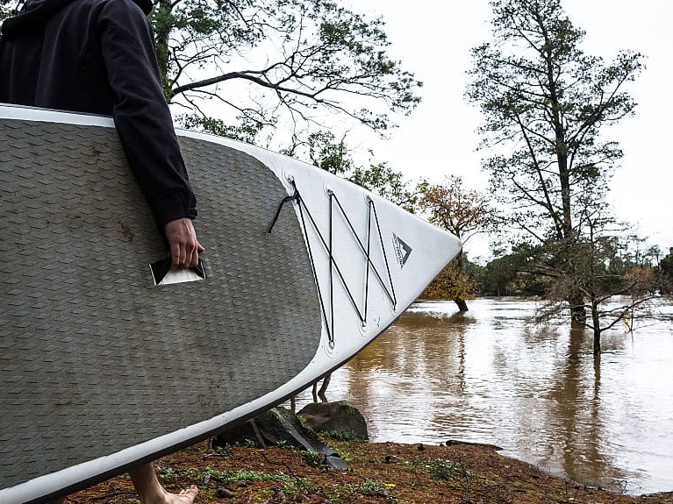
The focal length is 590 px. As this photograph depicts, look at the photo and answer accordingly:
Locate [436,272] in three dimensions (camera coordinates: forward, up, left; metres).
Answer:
(3.77, -0.13, -0.63)

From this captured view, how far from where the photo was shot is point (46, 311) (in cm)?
122

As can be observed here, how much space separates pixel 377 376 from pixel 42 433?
8.71 meters

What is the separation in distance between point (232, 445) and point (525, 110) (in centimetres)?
1648

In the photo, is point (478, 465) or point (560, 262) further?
point (560, 262)

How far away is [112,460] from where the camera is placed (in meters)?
1.27

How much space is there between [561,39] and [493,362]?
10.9 meters

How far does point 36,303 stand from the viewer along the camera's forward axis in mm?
1201

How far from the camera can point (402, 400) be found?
311 inches

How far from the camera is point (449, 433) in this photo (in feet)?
20.4

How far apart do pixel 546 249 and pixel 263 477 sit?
14.1 m

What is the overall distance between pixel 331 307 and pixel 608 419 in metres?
5.87

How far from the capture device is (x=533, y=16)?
18131mm

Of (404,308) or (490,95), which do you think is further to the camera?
(490,95)

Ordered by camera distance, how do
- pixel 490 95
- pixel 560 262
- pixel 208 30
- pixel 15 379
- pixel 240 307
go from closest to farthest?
pixel 15 379 < pixel 240 307 < pixel 208 30 < pixel 560 262 < pixel 490 95

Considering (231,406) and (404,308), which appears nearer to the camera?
(231,406)

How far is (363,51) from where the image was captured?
8.82 m

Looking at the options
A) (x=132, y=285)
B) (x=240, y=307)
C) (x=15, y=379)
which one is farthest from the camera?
(x=240, y=307)

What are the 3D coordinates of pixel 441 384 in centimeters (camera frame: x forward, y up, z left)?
(906, -202, -160)

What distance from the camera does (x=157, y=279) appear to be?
1431 millimetres

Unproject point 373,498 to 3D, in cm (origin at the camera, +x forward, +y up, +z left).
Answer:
(262, -109, -16)

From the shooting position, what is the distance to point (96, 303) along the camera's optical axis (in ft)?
4.30

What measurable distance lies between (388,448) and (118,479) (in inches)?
110
